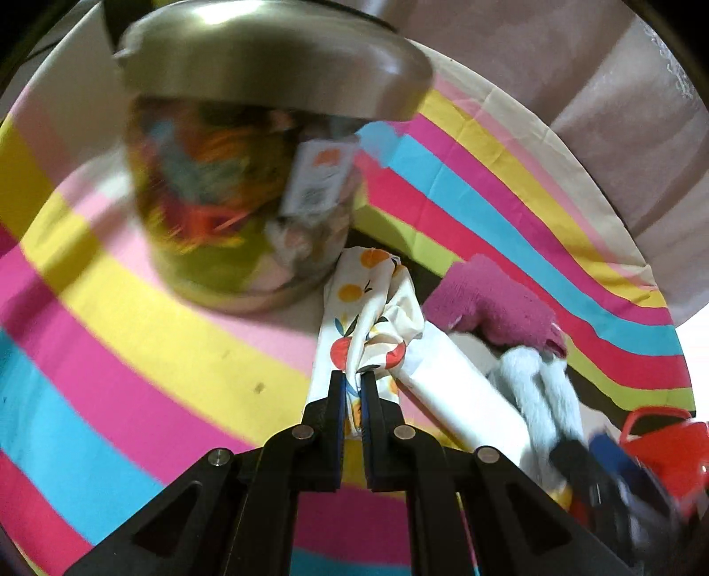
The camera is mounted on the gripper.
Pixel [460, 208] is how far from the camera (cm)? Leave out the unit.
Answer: 30.0
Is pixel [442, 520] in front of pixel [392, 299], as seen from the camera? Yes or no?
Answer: Yes
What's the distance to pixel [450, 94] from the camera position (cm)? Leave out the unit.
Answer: 26.3
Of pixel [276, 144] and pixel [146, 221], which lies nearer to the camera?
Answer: pixel [276, 144]
